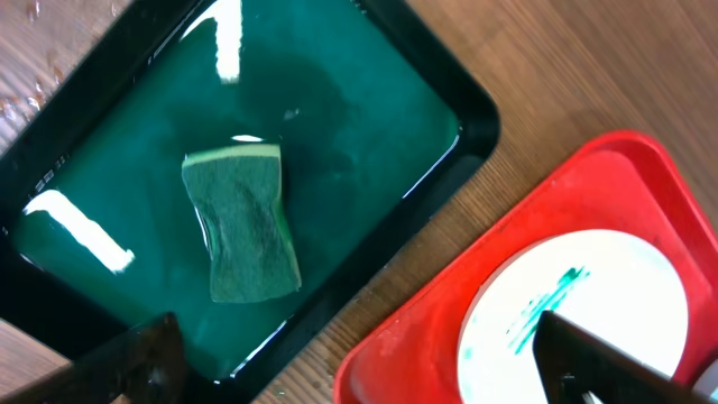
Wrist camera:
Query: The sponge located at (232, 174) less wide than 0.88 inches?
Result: No
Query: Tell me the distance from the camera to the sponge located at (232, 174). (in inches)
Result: 8.2 inches
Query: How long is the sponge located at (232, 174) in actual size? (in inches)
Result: 3.8 inches
